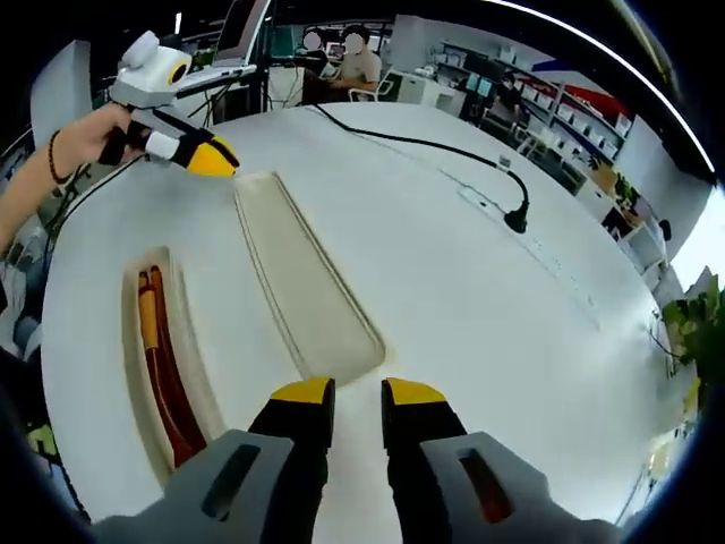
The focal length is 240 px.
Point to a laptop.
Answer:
[244,27]

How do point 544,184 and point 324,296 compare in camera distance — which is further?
point 544,184

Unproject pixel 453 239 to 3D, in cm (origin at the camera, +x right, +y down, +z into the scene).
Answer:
(9.7, -3.2, 23.3)

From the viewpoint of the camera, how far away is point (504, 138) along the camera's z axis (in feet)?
8.878

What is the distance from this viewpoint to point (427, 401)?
7.5cm

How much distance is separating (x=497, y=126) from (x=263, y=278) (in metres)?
4.023

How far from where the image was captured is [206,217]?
199 mm

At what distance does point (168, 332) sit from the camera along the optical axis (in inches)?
4.90

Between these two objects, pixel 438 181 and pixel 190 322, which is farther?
pixel 438 181

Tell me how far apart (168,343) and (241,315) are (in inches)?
2.40

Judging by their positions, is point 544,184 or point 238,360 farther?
point 544,184

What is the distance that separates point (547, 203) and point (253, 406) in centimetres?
59.1

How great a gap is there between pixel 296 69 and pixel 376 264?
1865mm

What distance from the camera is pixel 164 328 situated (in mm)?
124

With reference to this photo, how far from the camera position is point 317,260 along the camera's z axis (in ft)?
0.615

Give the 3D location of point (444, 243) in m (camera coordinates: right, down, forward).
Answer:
(0.084, -0.028, 0.226)

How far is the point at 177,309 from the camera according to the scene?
137mm

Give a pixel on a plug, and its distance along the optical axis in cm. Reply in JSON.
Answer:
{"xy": [517, 215], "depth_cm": 26.4}

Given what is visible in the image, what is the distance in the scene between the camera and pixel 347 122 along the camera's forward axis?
0.415 m
